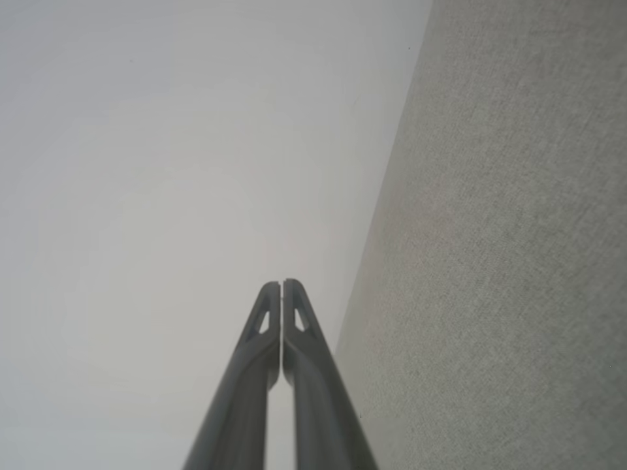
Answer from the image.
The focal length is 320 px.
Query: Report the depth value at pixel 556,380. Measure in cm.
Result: about 17.0 cm
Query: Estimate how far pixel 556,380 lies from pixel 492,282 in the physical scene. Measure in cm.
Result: about 6.2 cm
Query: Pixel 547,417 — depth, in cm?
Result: about 17.4 cm
